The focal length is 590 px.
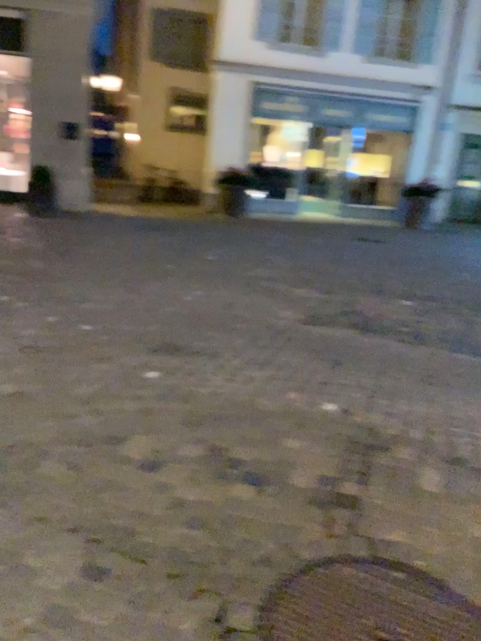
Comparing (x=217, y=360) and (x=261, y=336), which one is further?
(x=261, y=336)

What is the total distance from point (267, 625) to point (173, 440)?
1.11 metres

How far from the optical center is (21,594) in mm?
1767

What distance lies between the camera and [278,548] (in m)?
2.10

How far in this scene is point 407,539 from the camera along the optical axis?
2.20 metres

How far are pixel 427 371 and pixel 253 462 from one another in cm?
185

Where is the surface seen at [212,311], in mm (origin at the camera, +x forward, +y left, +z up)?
(4888, 236, 76)

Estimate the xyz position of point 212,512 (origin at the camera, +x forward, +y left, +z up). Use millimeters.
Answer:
(2253, 108, -724)

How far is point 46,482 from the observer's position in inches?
92.0

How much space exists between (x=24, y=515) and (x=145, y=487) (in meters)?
0.46

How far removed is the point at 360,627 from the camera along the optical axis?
1782 mm

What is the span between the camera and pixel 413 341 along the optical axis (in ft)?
15.4

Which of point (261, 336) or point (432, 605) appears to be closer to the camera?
point (432, 605)

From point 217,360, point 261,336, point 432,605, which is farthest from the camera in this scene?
point 261,336

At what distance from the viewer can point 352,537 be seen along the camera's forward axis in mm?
2193

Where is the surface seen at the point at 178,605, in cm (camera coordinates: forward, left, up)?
(179, 18, -86)

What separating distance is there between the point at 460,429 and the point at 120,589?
2.01 metres

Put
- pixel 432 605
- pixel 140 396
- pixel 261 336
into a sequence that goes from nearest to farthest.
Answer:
pixel 432 605 → pixel 140 396 → pixel 261 336

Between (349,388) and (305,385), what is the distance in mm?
267

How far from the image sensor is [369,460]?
2724 millimetres

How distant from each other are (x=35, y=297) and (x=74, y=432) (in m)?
2.28

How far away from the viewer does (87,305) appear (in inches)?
183
